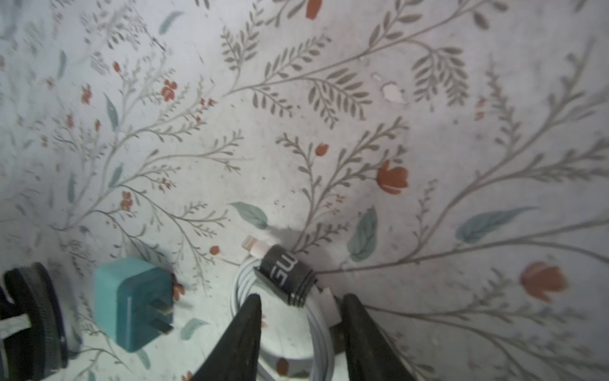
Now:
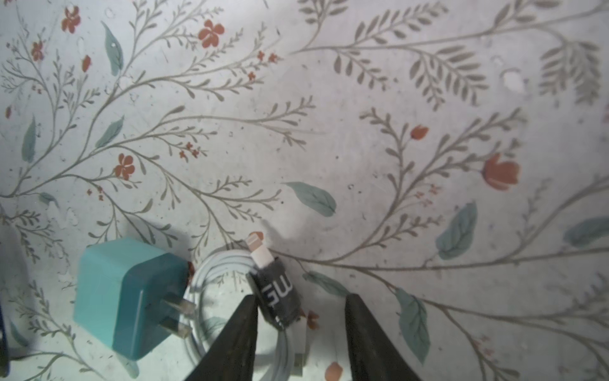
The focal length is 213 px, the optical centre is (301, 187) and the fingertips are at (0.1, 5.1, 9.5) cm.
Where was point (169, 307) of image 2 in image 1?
[155, 311]
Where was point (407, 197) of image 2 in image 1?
[319, 207]
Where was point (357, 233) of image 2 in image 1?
[286, 242]
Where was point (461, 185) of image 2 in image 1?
[361, 193]
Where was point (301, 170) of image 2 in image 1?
[240, 192]
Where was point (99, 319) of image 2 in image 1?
[106, 321]
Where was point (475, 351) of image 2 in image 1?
[393, 347]
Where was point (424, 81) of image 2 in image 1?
[320, 104]
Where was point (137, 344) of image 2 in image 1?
[131, 341]
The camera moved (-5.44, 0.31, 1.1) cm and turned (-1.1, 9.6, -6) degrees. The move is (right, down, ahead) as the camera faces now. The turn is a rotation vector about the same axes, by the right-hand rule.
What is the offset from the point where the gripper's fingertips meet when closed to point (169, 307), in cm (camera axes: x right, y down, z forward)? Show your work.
Same point in image 1: (155, 311)
Lens distortion: small
Without the rotation = (155, 311) rotated by (1.1, -9.6, 6) degrees = (83, 304)
Parallax in x = 83 − 169 = -86 px
Pixels from centre = 83 − 301 = -218 px
Depth = (focal length × move right − pixels from centre × move ahead) ÷ parallax = (213 × (-5.44) − (-218) × 1.1) ÷ (-86) = (-1158.72 − (-239.8)) ÷ (-86) = -918.92 ÷ (-86) = 10.7 cm
Right of the camera ≈ -6.7 cm
Down from the camera ≈ 5.7 cm
Offset = (right, down, depth) − fingertips = (-6.7, 5.7, 10.7) − (0.1, 5.1, 9.5) = (-6.8, 0.6, 1.2) cm
Between the fingers? no
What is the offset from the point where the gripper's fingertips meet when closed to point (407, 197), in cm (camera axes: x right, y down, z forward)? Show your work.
Same point in image 1: (319, 207)
Lens distortion: small
Without the rotation = (319, 207) rotated by (1.1, -9.6, 6) degrees = (281, 203)
Parallax in x = 281 − 407 = -126 px
Pixels from centre = 281 − 301 = -20 px
Depth = (focal length × move right − pixels from centre × move ahead) ÷ parallax = (213 × (-5.44) − (-20) × 1.1) ÷ (-126) = (-1158.72 − (-22)) ÷ (-126) = -1136.72 ÷ (-126) = 9.0 cm
Right of the camera = (x − centre x) × depth ÷ focal length = (407 − 301) × 9.0 ÷ 213 = 4.5 cm
Down from the camera = (y − centre y) × depth ÷ focal length = (197 − 187) × 9.0 ÷ 213 = 0.4 cm
Offset = (right, down, depth) − fingertips = (4.5, 0.4, 9.0) − (0.1, 5.1, 9.5) = (4.4, -4.7, -0.5) cm
Between the fingers? no
